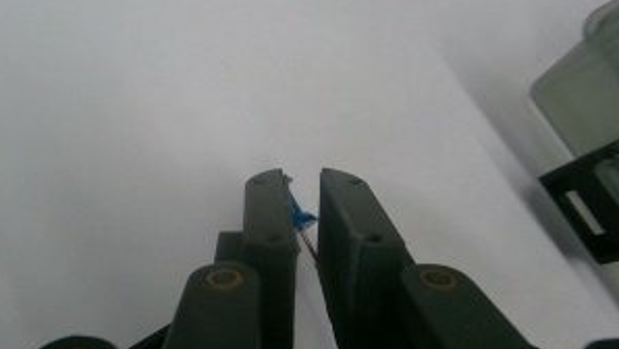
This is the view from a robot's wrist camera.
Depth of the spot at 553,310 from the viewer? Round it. 13 cm
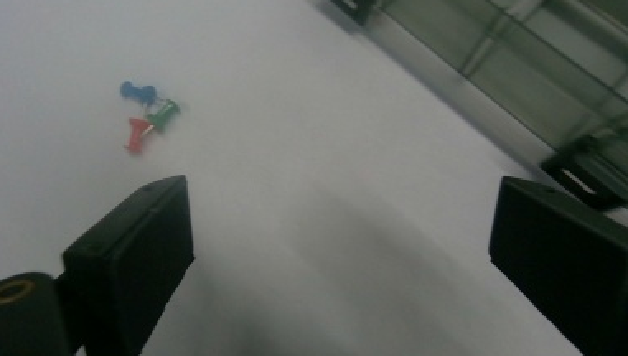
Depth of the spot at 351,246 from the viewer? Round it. 14 cm
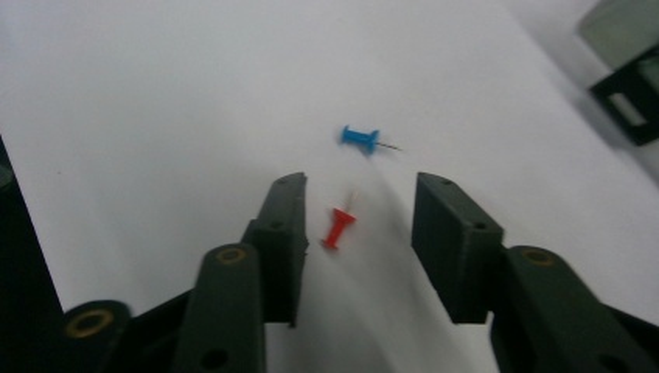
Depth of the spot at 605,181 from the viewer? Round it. 12 cm
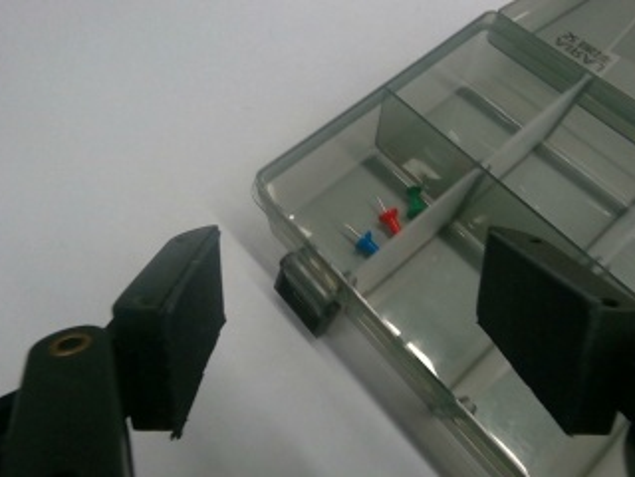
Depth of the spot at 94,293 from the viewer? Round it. 17 cm
